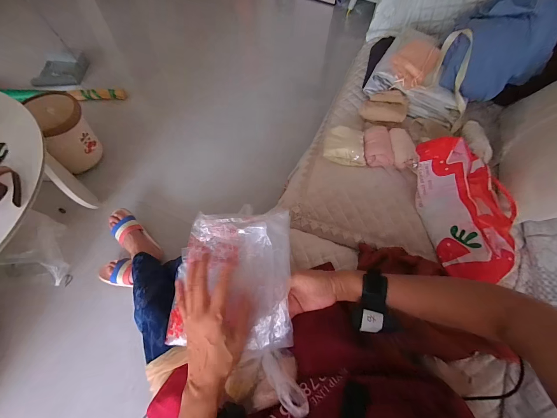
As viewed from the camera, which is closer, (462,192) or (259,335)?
(259,335)

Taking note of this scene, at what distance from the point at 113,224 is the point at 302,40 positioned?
222.1 cm

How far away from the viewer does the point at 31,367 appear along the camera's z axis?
2.718ft

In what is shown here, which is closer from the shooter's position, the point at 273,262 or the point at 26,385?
the point at 273,262

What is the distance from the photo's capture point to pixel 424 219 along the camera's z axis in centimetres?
62.0

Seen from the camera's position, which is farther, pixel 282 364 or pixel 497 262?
pixel 497 262

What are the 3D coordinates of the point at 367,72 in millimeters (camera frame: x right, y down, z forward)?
(287, -437, 839)

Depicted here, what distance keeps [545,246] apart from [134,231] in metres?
1.166

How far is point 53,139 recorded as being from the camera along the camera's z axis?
0.950 meters

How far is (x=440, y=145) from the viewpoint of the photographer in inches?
21.08

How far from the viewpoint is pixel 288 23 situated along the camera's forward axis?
2.310m

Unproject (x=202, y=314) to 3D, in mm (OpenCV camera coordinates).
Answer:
(-108, 150, 371)

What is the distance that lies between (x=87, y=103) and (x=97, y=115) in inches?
3.49

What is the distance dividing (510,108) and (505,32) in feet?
0.659

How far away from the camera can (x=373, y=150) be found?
681 mm

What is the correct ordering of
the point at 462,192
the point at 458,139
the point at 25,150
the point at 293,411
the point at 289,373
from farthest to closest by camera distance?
the point at 25,150 > the point at 462,192 > the point at 458,139 > the point at 289,373 > the point at 293,411

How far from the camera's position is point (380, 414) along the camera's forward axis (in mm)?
345

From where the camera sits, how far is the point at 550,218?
0.597 m

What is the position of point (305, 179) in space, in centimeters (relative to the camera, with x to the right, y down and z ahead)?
(7.0, -7.7, 68.4)

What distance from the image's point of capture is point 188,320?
38.1 centimetres

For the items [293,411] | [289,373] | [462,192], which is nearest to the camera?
[293,411]

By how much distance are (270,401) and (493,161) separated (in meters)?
0.742
